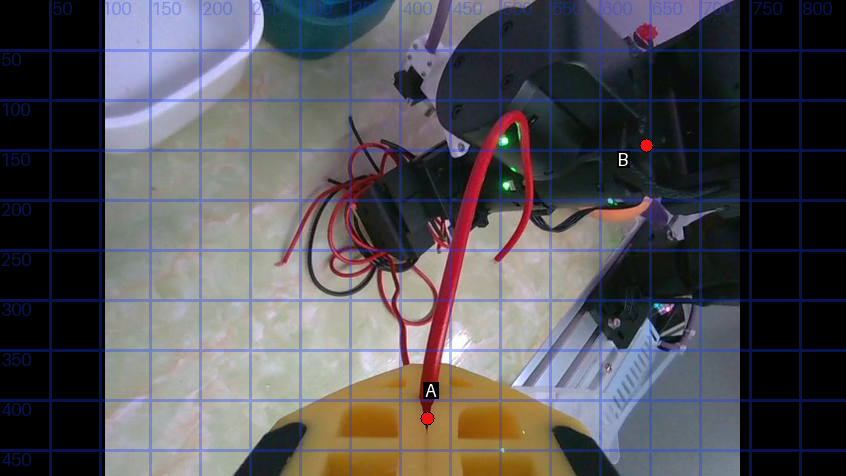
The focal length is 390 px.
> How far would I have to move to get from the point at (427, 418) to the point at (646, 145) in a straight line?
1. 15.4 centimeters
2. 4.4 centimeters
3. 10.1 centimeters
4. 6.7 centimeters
1.
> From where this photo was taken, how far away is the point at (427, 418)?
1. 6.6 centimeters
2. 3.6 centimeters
1.
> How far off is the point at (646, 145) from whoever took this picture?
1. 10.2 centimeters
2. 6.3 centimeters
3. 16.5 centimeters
3.
